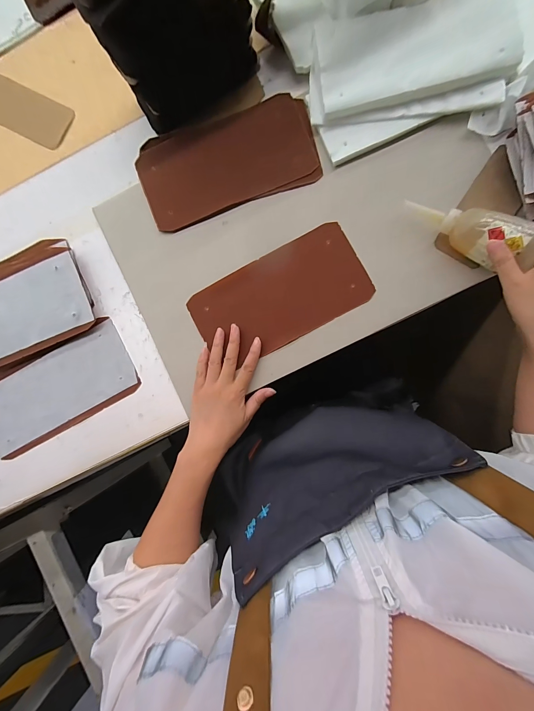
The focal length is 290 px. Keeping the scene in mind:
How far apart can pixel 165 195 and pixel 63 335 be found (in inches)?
10.27

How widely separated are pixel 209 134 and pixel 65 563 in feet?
2.62

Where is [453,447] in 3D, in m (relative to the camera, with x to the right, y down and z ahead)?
(0.172, 0.085, 0.267)

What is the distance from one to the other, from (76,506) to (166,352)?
1.543 feet

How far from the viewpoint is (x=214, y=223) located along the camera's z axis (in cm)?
44.4

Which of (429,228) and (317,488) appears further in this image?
(429,228)

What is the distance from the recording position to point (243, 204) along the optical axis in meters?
0.45

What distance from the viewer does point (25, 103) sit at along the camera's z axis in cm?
47.4

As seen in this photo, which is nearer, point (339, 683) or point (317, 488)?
point (339, 683)

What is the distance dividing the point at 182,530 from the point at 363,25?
695 mm

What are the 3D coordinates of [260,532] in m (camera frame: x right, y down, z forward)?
(-0.006, 0.167, 0.272)

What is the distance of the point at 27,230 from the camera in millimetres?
471

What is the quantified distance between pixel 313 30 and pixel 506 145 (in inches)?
11.57

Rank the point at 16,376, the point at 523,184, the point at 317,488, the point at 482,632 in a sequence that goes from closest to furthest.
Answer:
the point at 482,632 < the point at 317,488 < the point at 523,184 < the point at 16,376

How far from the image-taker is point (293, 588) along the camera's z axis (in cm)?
21.4

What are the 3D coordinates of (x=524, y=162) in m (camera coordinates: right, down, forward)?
(0.324, -0.242, 0.372)

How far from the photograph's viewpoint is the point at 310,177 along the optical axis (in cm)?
43.9

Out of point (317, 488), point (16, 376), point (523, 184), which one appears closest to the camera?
point (317, 488)

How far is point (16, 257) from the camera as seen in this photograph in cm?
46.9

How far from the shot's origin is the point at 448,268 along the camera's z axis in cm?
41.3

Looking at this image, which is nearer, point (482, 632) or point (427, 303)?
point (482, 632)

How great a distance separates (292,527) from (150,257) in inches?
16.06

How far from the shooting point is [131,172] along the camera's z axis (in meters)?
0.46
